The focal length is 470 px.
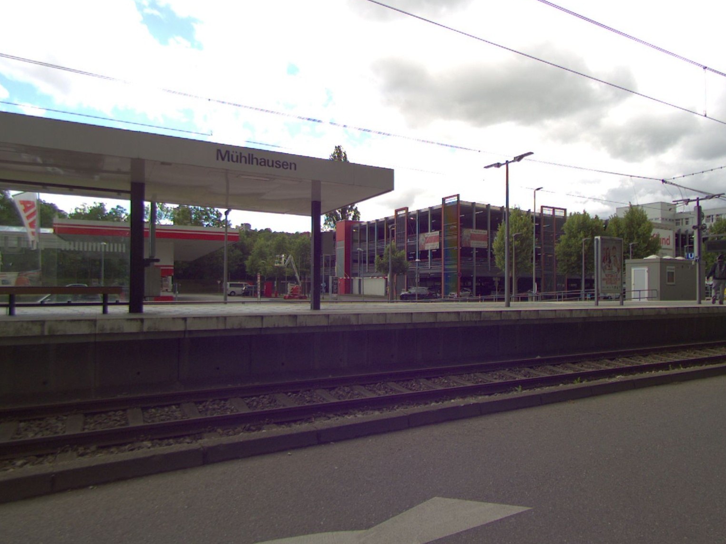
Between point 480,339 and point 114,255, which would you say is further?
point 480,339

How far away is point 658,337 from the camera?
14.6 metres

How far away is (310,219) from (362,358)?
3281 millimetres

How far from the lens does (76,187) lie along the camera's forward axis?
9.80 m

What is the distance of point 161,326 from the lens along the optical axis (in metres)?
6.96

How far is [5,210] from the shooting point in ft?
224

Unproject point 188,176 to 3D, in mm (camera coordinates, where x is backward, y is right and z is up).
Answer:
(-8632, -3216, 1694)

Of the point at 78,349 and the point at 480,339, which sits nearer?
the point at 78,349

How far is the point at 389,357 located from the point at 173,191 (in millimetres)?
5761

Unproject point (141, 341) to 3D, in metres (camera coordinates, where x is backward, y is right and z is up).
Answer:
(-7.41, -3.51, -1.05)

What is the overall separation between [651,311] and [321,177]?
10605mm

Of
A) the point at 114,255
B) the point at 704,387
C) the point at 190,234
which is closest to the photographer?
the point at 704,387

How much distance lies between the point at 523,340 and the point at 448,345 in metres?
2.39

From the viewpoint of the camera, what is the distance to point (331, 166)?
346 inches

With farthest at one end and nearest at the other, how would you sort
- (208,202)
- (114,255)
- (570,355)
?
1. (208,202)
2. (570,355)
3. (114,255)

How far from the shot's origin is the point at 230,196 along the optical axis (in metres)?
10.6

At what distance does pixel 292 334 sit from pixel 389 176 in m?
3.54

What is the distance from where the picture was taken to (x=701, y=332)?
16.0 m

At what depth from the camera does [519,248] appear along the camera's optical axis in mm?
45270

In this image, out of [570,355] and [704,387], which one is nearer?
[704,387]

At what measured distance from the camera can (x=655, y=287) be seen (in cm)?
2868

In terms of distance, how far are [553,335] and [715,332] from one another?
827 cm

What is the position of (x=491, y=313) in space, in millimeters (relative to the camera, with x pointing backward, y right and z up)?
(-10199, 2783, -862)
